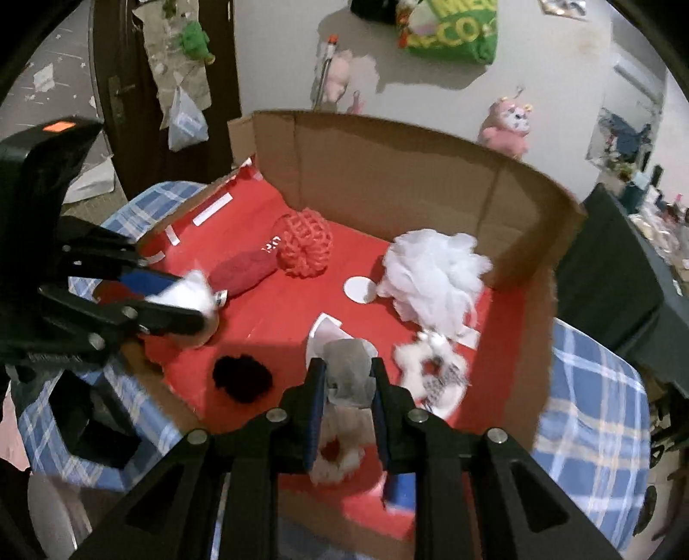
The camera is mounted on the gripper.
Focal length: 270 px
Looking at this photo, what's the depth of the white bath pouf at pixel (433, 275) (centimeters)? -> Approx. 19.6 centimetres.
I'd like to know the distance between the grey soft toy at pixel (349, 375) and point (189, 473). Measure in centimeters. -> Approx. 8.0 centimetres.
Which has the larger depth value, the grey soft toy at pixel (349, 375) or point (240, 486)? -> The grey soft toy at pixel (349, 375).
